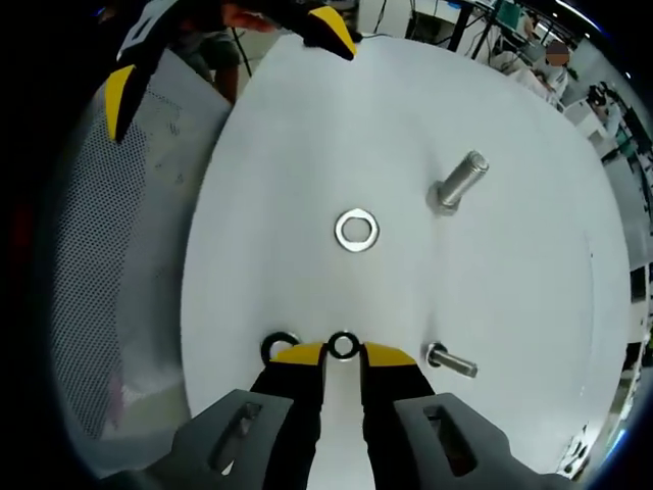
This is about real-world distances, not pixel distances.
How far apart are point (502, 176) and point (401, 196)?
5.83 inches

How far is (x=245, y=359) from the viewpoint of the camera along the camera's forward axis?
0.15 metres

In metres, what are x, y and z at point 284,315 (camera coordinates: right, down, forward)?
(-0.038, 0.050, 0.155)

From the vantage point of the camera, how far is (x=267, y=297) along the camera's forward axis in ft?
0.52

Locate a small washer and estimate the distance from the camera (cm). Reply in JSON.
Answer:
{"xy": [343, 343], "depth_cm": 13.1}

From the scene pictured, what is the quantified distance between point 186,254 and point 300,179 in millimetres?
128

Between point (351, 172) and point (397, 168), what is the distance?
0.04 m

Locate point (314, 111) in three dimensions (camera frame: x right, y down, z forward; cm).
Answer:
(-2.2, -15.4, 20.7)

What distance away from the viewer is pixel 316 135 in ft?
0.65

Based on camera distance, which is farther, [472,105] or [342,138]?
[472,105]

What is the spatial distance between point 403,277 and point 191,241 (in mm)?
189

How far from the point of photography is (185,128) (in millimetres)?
165

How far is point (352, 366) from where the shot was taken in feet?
0.48

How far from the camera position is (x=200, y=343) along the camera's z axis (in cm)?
14.8

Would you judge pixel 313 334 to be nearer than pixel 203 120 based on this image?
Yes

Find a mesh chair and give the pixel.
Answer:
(101, 306)

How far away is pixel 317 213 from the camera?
17.5 centimetres

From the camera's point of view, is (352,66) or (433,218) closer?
(433,218)

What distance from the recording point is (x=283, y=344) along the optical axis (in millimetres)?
148
